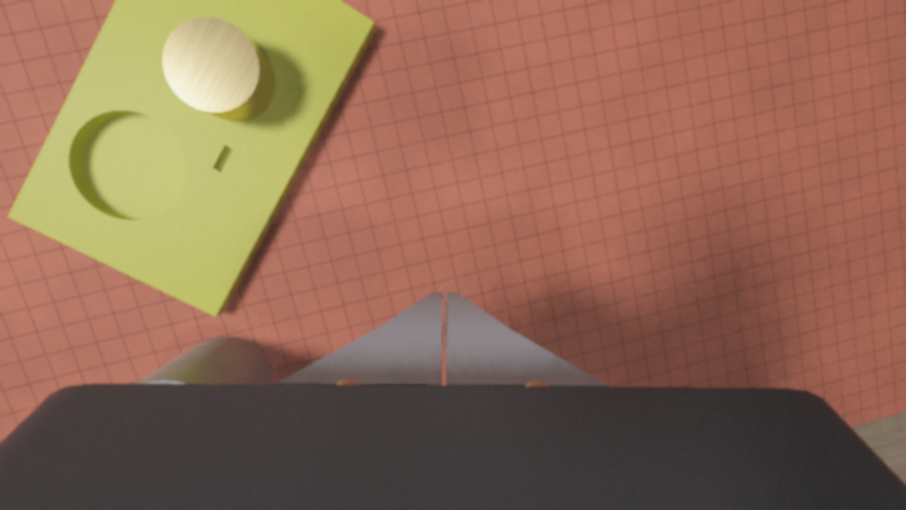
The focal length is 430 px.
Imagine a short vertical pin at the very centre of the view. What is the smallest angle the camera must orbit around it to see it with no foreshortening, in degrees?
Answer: 80
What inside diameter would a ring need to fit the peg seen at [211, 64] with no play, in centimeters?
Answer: 4
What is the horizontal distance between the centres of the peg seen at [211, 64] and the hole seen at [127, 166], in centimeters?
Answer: 6
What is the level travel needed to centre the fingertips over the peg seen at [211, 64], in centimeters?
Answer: 12
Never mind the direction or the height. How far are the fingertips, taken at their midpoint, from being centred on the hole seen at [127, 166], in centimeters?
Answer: 15
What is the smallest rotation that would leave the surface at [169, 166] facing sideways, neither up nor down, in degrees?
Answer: 90
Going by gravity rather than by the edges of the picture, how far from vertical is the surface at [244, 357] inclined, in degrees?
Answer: 3
